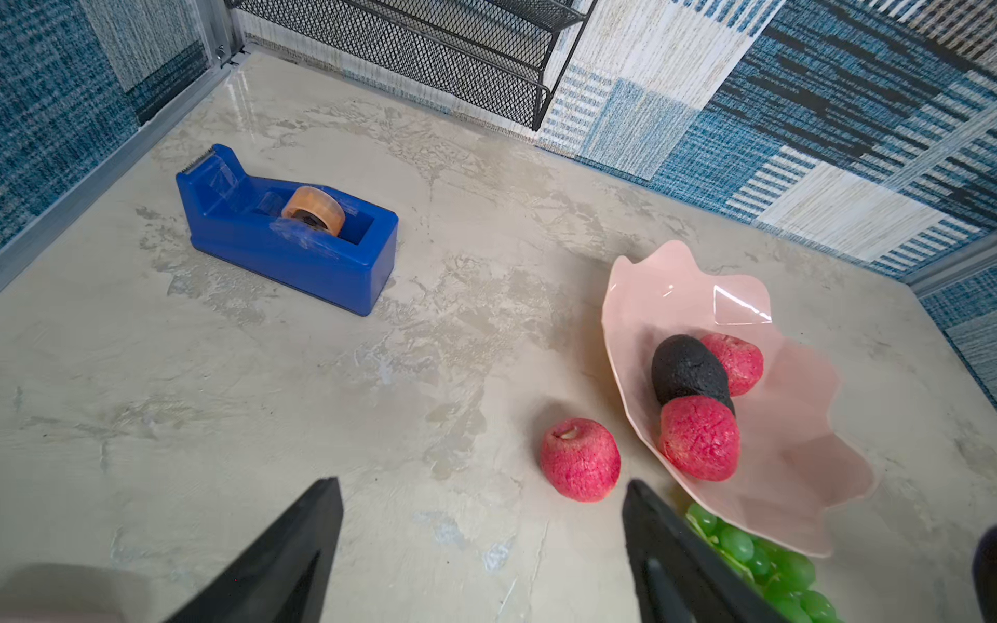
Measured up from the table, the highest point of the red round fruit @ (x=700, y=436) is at 0.080 m.
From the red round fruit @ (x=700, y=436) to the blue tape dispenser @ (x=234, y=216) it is 0.362 m.
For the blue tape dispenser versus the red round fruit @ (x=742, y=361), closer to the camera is the blue tape dispenser.
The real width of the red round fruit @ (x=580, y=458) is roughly 0.054 m.
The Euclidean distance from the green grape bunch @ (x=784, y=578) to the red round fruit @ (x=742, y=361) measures 0.150 m.
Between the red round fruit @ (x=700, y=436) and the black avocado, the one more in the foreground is the red round fruit.
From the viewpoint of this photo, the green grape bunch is 0.237 m away.
